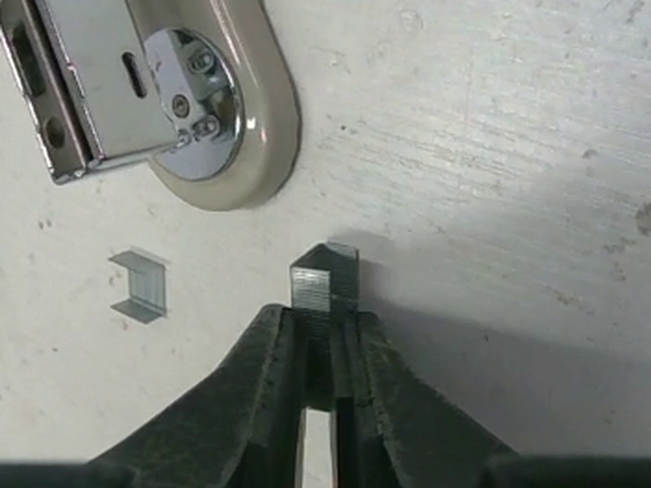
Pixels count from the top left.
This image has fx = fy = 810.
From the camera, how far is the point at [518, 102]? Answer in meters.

0.120 meters

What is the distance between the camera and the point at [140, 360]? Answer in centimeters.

19.8 centimeters

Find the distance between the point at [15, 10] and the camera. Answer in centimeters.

13.0 centimeters

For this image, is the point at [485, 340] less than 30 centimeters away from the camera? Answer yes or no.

yes

